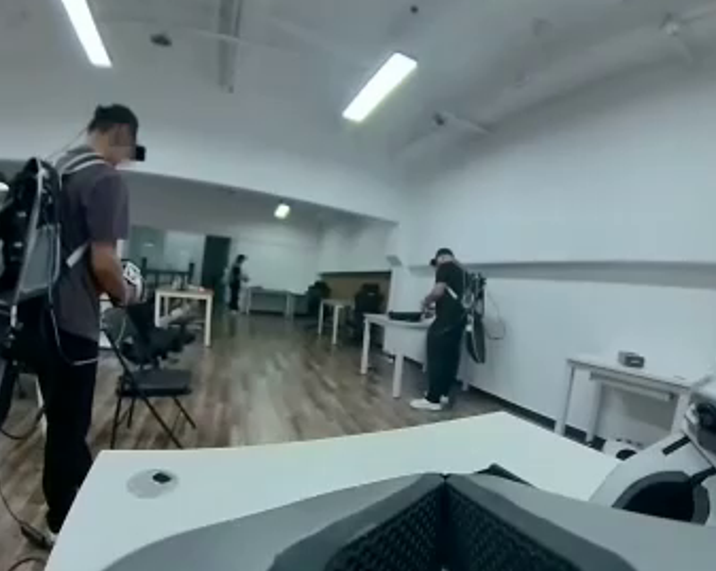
Q: Which is farther out, the surface at (400, 185) or the surface at (712, 468)? Answer in a sentence.
A: Between the surface at (400, 185) and the surface at (712, 468), the one lying at greater depth is the surface at (400, 185).
Q: How far off is the small grey round disc near (156, 478) from whoever took this picture? Answer in a sentence.
A: The small grey round disc near (156, 478) is at a depth of 0.36 metres.
Q: how far away is the surface at (236, 264) from the camera in this shot
Answer in a sentence.
A: Looking through the camera, the surface at (236, 264) is about 5.52 metres away.
Q: What's the distance to the surface at (468, 493) from the camera position? Answer in a sentence.
A: Looking through the camera, the surface at (468, 493) is about 0.08 metres away.
Q: How far away from the viewer does the surface at (619, 410) sit? Answer in a sentence.
A: The camera's distance to the surface at (619, 410) comes out to 1.66 metres.
Q: what depth is the surface at (226, 90) at
Answer in a sentence.
A: The surface at (226, 90) appears at a camera distance of 3.74 metres.
Q: In the actual world, the surface at (619, 410) is how far from the surface at (236, 264)? Answer in a sentence.
A: The 3D distance between the surface at (619, 410) and the surface at (236, 264) comes to 5.58 metres.
